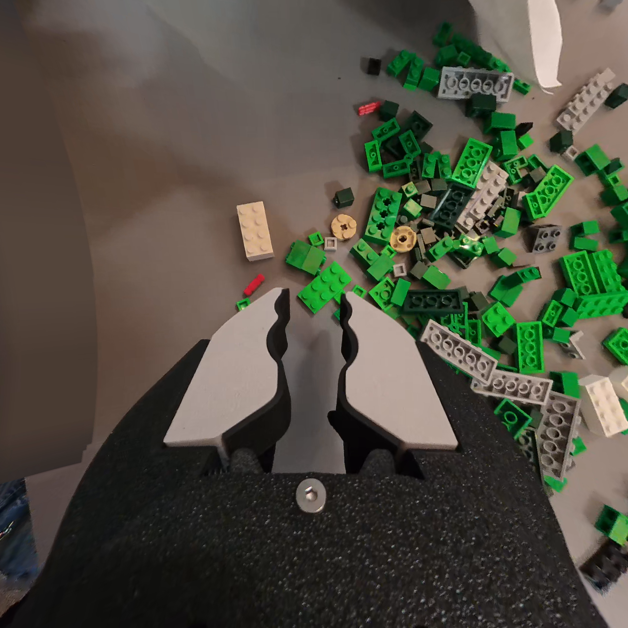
Between the spot at (x=171, y=584) and the spot at (x=227, y=168), the nearer to the camera turns out to be the spot at (x=171, y=584).
The straight-line distance between the spot at (x=620, y=549) and the spot at (x=498, y=220) is twenty-one centimetres.
In the comparison between the spot at (x=257, y=363) and the spot at (x=498, y=220), the closer to the camera is the spot at (x=257, y=363).
The depth at the spot at (x=535, y=140) is eighteen centimetres.
